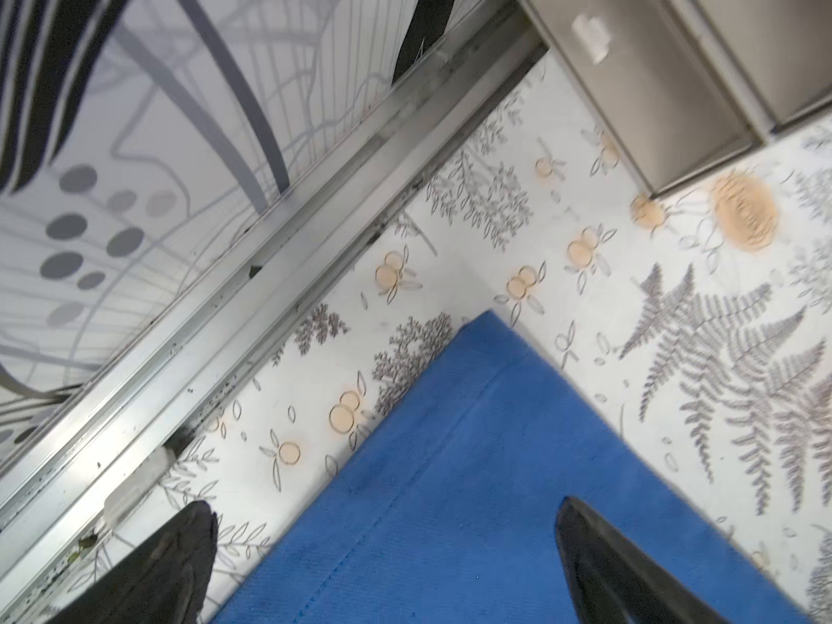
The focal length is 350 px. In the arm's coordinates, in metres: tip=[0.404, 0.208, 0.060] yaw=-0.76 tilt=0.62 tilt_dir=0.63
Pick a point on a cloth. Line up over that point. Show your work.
Cloth: pixel (425, 538)
Spot straight below the gripper: (361, 462)
Error right in the picture ≈ 0.026 m
Error up in the picture ≈ -0.029 m
Picture right, in the arm's axes = (cos(yaw), sin(yaw)) = (cos(-0.76), sin(-0.76)) = (0.725, -0.689)
Picture up, in the arm's axes = (-sin(yaw), cos(yaw)) = (0.689, 0.725)
Move = error right × picture right + error up × picture up = 0.026 × (0.725, -0.689) + (-0.029) × (0.689, 0.725) = (-0.001, -0.039) m
Target = tip + move = (0.404, 0.208) + (-0.001, -0.039) = (0.403, 0.169) m
Distance to move = √((-0.001)² + (-0.039)²) = 0.039 m
Lined up before moving (within 0.02 m)? 0.039 ≥ 0.02, so no
